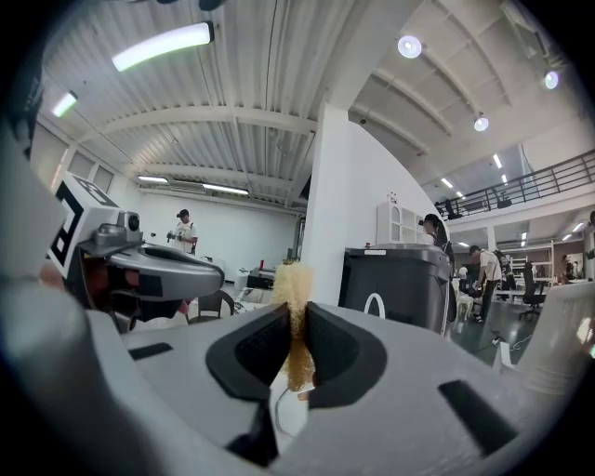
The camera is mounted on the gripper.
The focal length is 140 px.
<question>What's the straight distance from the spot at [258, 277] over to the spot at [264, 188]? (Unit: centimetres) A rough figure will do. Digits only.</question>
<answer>263</answer>
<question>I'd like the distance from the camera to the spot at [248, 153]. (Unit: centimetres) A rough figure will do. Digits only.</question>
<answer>238</answer>
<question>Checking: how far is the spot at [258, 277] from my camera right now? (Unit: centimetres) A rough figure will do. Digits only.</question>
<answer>189</answer>
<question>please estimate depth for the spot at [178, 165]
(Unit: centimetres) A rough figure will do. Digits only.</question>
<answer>265</answer>
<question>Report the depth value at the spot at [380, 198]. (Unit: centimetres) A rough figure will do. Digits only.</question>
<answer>220</answer>
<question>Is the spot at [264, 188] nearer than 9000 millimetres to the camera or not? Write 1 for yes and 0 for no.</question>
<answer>1</answer>
